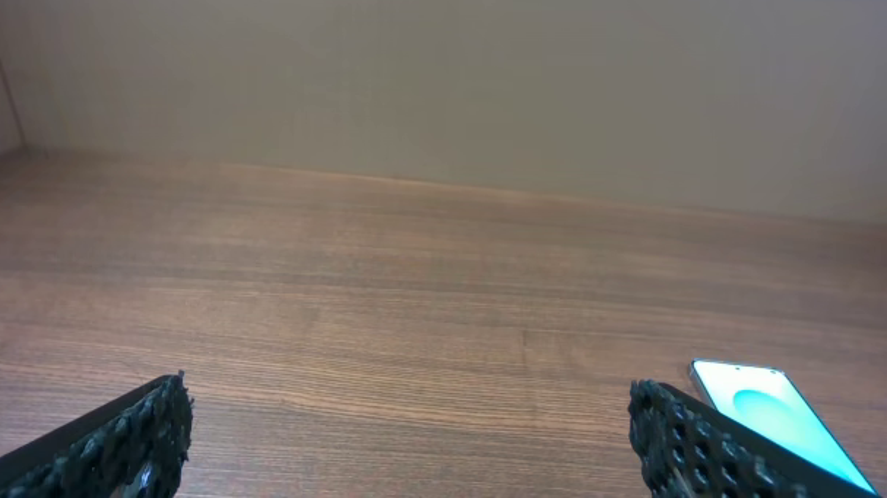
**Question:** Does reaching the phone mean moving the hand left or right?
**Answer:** Hmm, right.

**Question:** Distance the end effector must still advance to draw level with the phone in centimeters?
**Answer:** Close to 18.0cm.

